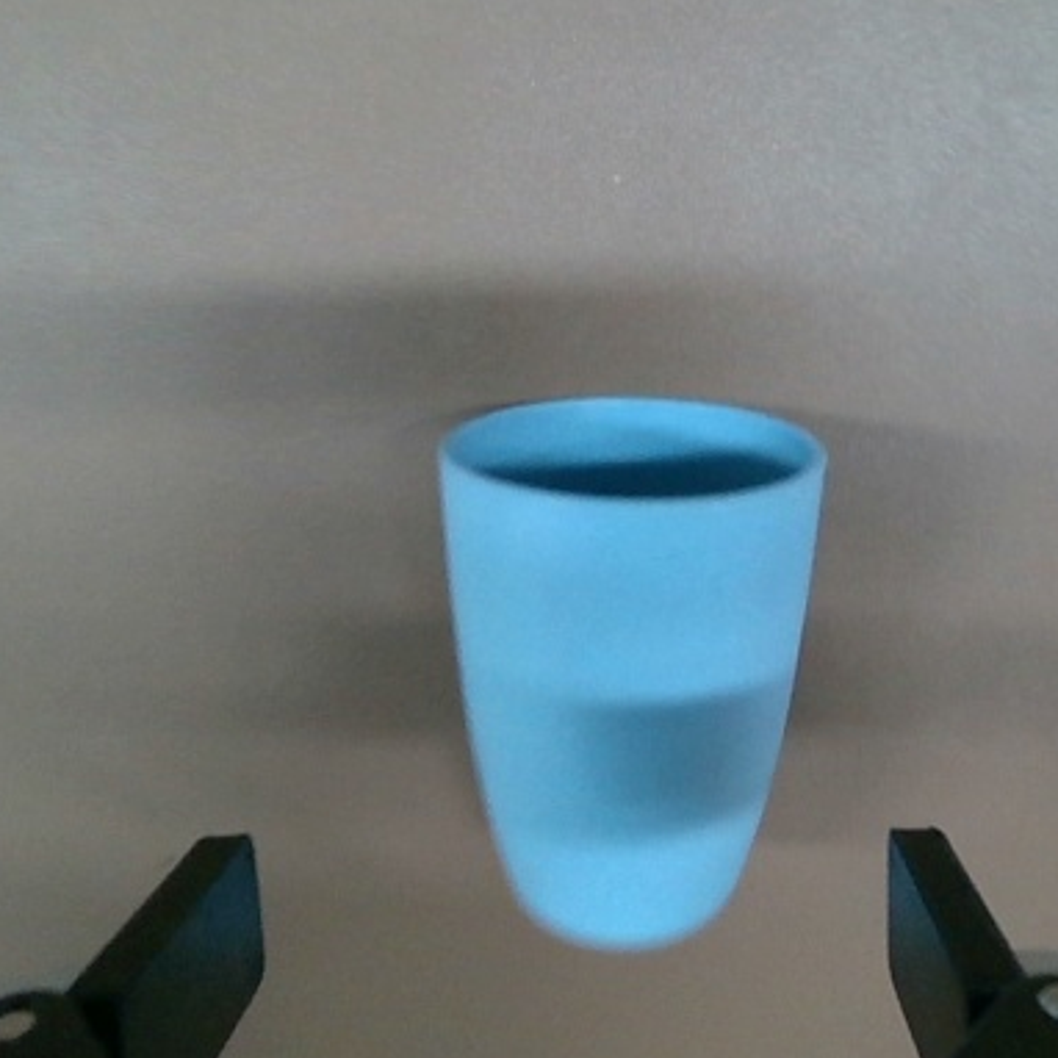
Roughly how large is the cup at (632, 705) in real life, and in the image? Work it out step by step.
Actual size ~ 12.4 cm
Endpoints: (632, 400), (632, 948)
Size in pixels = 948 - 400 = 548 px
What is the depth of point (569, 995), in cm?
28.0
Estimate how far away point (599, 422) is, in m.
0.247
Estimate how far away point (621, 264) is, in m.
0.240
